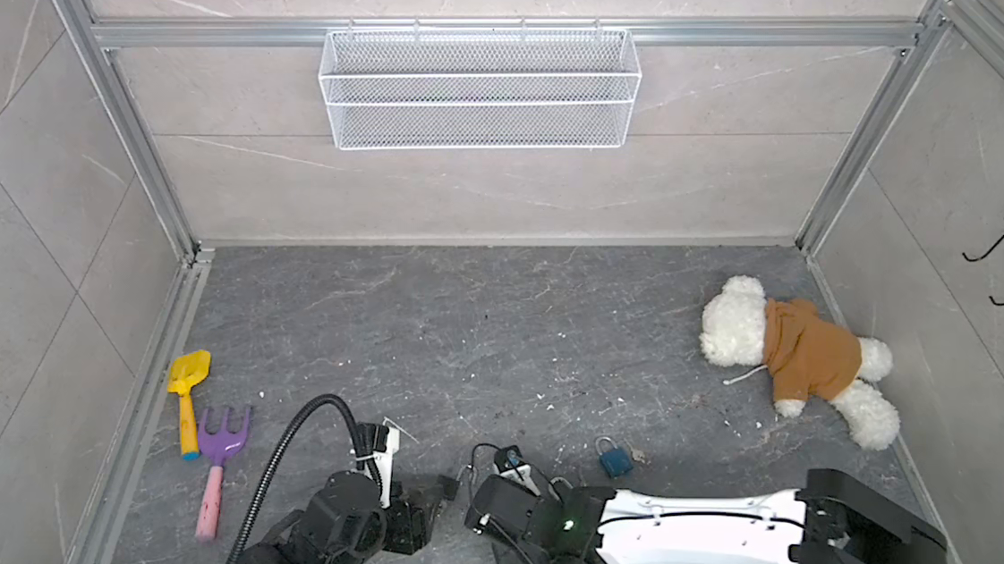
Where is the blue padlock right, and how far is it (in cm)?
(616, 462), 94.4 cm
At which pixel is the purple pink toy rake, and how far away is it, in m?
(227, 442), 0.957 m
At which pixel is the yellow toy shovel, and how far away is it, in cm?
(190, 370), 103.3 cm
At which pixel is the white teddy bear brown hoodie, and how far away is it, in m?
(805, 355), 0.978 m
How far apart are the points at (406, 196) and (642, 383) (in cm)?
52.6
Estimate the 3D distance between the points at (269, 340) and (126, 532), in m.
0.349
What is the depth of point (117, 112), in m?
1.010
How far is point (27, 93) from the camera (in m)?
0.826
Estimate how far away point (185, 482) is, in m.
0.934
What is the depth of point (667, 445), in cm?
97.5
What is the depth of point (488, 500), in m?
0.655
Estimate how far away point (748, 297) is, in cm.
103.6
